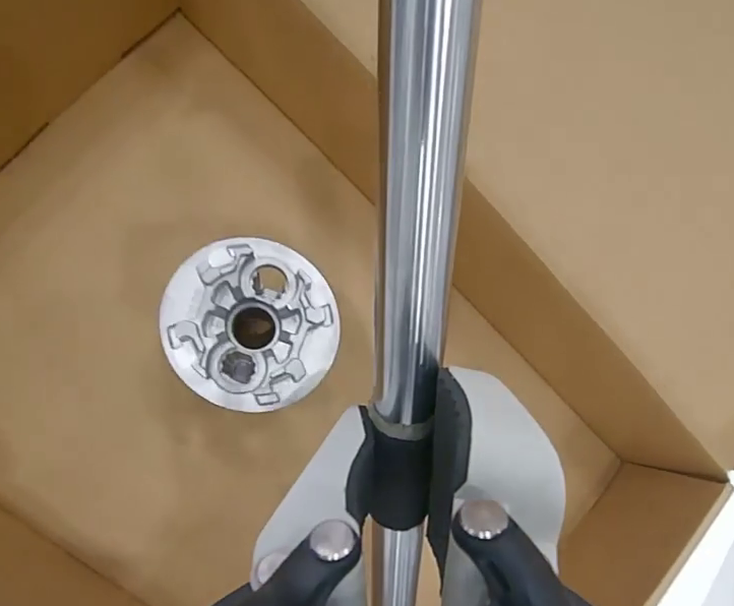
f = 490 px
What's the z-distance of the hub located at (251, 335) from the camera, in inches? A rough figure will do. 7 in
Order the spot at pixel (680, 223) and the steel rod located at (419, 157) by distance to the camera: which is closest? The steel rod located at (419, 157)
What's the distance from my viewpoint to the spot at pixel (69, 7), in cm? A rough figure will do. 18 cm
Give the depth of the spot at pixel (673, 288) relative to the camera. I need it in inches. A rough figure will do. 7 in
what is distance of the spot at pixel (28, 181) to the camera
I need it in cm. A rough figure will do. 22 cm
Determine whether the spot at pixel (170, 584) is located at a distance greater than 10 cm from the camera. Yep
